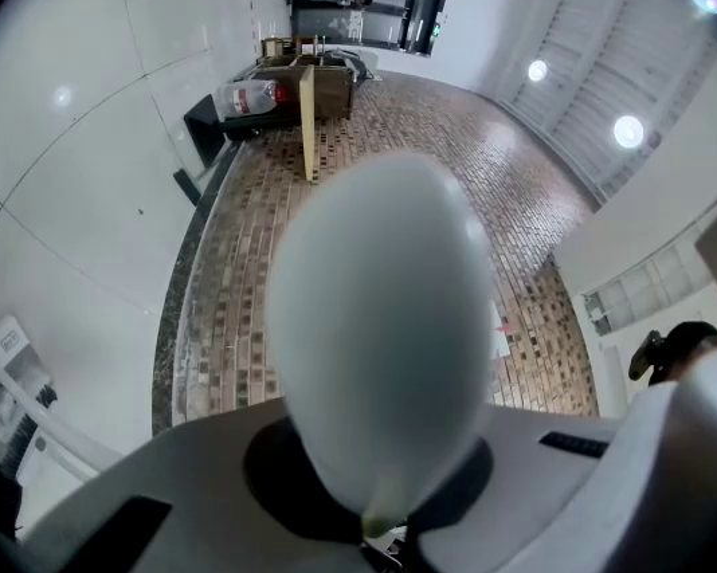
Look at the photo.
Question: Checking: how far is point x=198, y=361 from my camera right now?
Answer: 26.7 inches

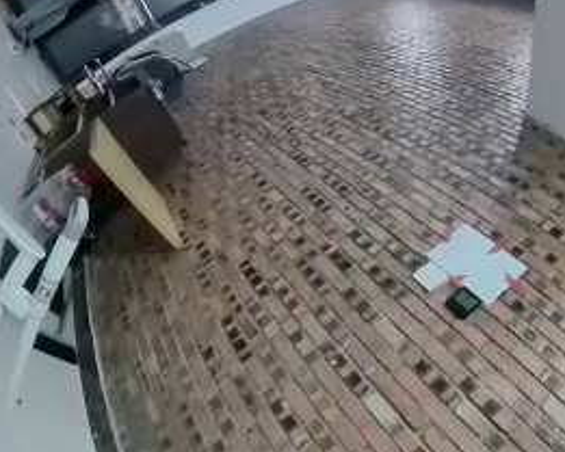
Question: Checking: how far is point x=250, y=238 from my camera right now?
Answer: 57.9 inches

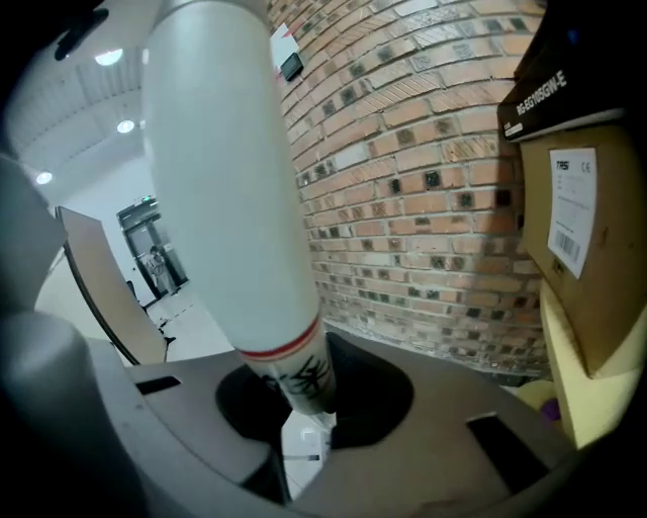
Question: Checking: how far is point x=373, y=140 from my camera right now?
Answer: 13.3 inches

